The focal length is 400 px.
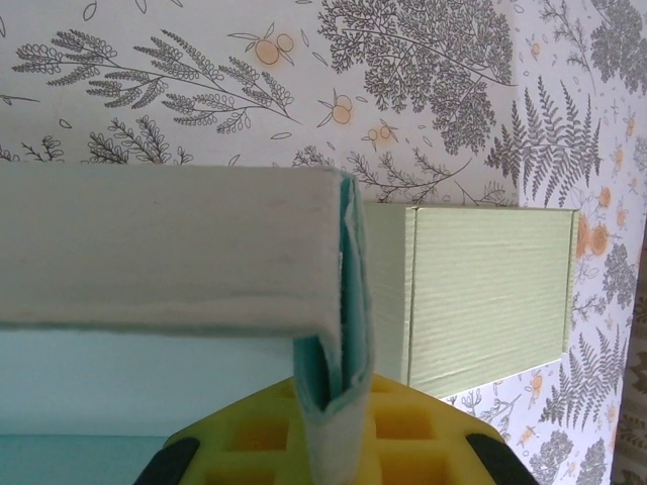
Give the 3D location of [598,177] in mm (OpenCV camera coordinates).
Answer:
(246, -59, 352)

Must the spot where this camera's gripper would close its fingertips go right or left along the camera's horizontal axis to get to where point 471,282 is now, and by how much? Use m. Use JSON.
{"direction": "right", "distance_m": 0.076}

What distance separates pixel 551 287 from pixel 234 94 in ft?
0.726

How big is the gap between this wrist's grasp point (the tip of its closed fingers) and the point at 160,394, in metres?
0.085

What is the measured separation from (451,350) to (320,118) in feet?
0.452

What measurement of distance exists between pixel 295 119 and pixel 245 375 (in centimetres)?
12.1

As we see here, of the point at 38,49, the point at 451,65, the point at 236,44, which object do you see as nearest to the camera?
the point at 38,49

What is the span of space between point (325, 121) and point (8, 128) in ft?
0.430

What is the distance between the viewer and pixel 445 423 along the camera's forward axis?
6.6cm

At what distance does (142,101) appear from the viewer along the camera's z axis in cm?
15.9

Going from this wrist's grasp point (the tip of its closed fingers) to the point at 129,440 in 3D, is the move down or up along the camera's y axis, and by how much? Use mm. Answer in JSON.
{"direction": "down", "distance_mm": 40}

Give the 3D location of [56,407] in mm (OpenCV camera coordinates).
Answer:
(-98, 60, 142)

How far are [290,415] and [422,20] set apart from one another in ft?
0.773

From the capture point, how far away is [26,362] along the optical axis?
133 mm

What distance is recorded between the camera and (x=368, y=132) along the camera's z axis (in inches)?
8.57

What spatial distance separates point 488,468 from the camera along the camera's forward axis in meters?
0.054

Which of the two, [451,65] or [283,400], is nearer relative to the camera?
[283,400]

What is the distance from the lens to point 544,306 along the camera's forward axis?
0.815 feet

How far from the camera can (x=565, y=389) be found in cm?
35.5

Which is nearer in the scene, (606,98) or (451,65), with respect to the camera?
(451,65)

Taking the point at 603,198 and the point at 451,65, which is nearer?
the point at 451,65

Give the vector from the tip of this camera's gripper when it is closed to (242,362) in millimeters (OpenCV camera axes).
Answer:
(-32, 8, 50)

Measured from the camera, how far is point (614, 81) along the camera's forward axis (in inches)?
13.82

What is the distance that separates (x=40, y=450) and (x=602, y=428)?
18.83 inches

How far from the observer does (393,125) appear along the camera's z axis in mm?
227

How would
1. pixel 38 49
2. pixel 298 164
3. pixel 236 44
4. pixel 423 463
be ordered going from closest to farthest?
1. pixel 423 463
2. pixel 38 49
3. pixel 236 44
4. pixel 298 164

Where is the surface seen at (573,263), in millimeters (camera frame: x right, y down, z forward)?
(166, 14, 262)
